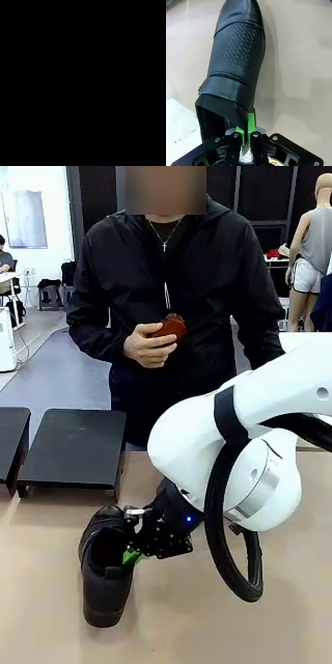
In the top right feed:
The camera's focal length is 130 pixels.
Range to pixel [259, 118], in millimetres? 246
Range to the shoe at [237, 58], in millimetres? 130
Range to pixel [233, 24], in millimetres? 141
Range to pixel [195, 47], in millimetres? 310
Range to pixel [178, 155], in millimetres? 426
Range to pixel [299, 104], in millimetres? 195
